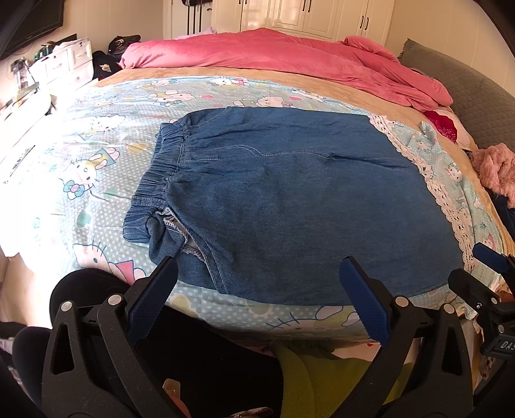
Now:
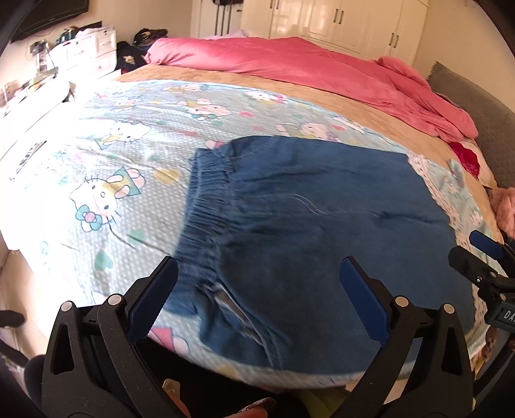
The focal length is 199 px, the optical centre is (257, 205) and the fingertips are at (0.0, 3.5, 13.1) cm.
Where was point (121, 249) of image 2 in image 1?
[98, 204]
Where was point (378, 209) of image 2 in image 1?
[325, 151]
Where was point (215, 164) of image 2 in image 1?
[175, 132]
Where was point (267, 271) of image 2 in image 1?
[210, 198]
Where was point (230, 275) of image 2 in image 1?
[177, 202]
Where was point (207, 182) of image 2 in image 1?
[167, 145]
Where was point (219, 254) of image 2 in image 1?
[169, 187]
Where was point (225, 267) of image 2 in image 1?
[174, 196]
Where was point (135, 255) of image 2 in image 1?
[108, 206]
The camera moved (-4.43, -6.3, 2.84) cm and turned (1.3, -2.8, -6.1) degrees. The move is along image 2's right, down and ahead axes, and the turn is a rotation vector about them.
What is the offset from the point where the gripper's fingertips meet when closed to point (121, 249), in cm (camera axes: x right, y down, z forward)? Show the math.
Same point in image 1: (98, 204)
Lens distortion: too large to triangulate
Depth by eye: about 17.0 cm
Right of the camera: about -14.3 cm
Down from the camera: about 4.6 cm
From the fingertips = (right, down, depth) - fingertips = (-14.3, 4.6, 17.0) - (0.0, 3.5, 13.1) = (-14.3, 1.1, 3.9) cm
Would closing now pinch that exact spot? no
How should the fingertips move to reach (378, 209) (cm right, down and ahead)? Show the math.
Same point in image 1: (325, 151)
Lens distortion: too large to triangulate
Depth by eye: about 22.9 cm
Right of the camera: about 16.0 cm
Down from the camera: about 0.5 cm
From the fingertips = (right, down, depth) - fingertips = (16.0, 0.5, 22.9) - (0.0, 3.5, 13.1) = (16.0, -3.0, 9.8) cm
Would closing now pinch that exact spot? no
